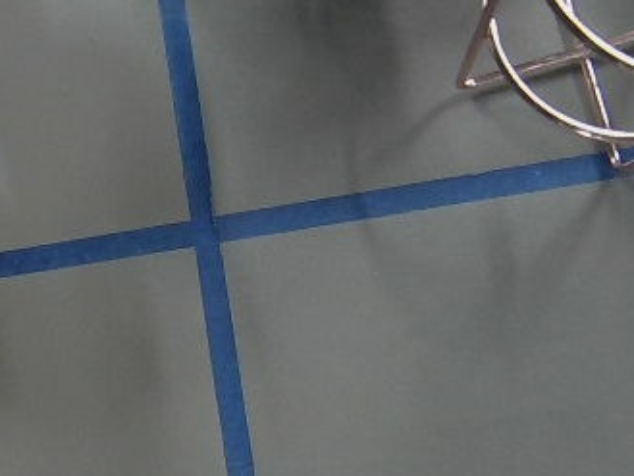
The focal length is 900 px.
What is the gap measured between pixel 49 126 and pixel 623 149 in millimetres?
207

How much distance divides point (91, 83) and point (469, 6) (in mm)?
140

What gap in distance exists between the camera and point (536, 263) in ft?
1.064

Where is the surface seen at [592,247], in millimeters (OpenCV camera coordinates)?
(95, 4, 324)

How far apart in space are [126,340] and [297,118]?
4.05 inches

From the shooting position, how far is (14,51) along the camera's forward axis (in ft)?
1.107

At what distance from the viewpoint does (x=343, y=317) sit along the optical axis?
32.4 cm

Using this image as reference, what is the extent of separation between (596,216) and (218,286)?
0.135 m

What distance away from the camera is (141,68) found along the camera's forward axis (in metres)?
0.336

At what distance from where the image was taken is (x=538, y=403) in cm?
31.9

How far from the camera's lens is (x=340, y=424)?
0.320 metres

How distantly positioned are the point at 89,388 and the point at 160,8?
14.4 cm

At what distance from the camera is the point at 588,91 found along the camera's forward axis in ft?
1.082

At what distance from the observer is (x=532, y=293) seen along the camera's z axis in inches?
12.72

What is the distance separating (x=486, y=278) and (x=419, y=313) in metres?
0.026

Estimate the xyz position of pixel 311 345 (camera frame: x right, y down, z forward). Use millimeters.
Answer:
(-2, 39, 323)

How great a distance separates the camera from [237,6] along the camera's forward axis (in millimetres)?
337

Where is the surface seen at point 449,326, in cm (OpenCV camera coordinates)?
(4.7, 3.2, 32.2)
